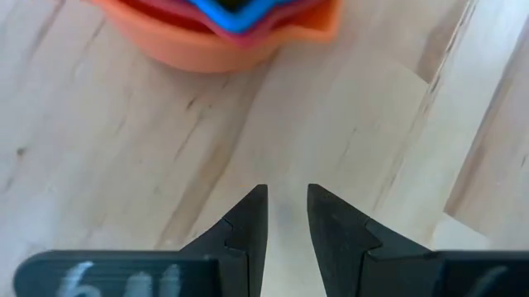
Input: Looking through the gripper camera, what's the vertical distance between the gripper's aim line and the bowl at [175, 40], in cm? Use signs: + is down.
Output: -6.0
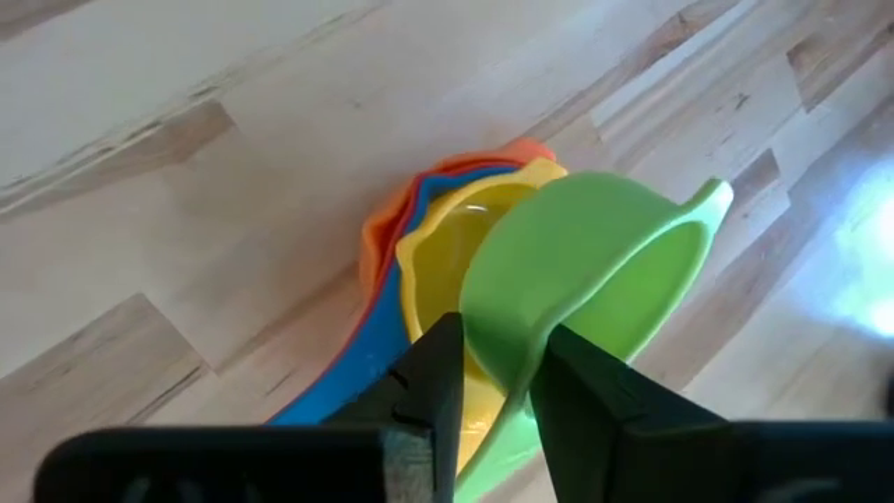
Input: Looking through the gripper camera, what's the vertical distance between the gripper's aim line and the green cup, in cm? Positive means down.
Output: -2.1
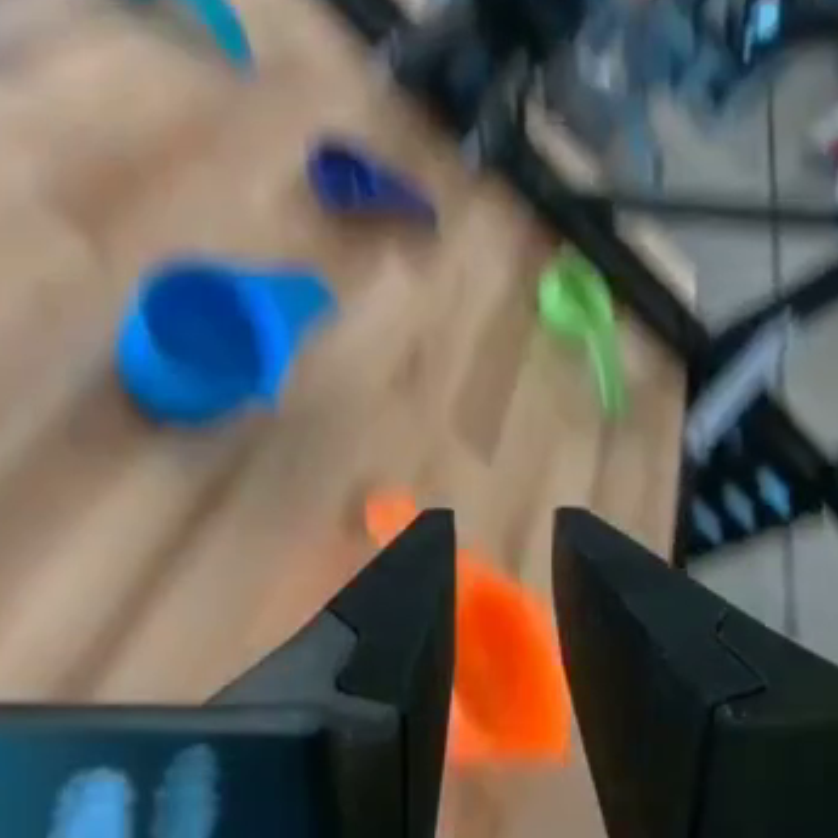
Input: Looking through the gripper camera, what's the vertical distance between the gripper's aim line and the orange plastic measuring cup at [513, 691], in cm? Positive means down.
Output: 22.4
